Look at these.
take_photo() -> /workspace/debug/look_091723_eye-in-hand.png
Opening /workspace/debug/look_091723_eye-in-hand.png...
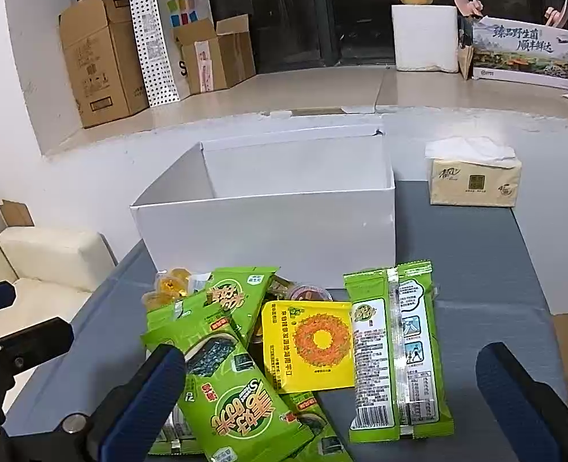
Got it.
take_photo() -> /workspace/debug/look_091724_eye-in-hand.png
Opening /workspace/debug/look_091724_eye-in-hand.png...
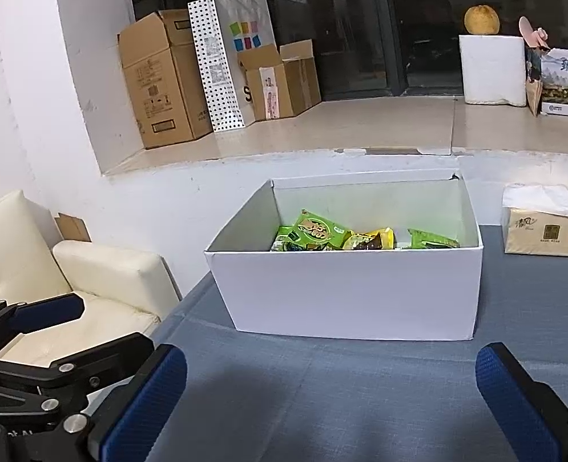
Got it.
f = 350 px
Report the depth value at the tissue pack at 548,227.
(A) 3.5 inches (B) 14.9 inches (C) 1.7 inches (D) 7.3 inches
B
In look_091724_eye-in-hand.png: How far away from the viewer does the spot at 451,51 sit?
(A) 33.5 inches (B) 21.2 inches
A
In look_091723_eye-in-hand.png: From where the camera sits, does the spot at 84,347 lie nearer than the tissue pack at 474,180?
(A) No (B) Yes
B
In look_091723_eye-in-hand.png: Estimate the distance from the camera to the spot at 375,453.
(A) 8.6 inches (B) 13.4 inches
A
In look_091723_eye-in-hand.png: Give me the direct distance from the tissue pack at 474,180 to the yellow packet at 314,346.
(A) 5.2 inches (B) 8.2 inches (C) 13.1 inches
C
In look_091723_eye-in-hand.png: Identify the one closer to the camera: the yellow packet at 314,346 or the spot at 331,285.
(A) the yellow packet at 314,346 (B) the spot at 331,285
A
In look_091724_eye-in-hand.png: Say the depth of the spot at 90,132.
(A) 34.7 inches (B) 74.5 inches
A
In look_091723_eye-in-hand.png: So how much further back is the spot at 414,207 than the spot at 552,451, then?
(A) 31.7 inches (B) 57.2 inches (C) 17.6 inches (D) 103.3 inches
C
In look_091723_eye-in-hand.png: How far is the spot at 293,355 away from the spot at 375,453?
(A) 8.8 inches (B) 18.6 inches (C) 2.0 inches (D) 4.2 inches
D
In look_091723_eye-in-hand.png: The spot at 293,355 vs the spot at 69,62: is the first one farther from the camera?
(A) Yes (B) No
B
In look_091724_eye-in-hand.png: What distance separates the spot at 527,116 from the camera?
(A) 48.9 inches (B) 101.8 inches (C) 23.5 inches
C
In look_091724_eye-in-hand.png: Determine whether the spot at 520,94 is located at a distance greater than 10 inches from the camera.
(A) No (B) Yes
B
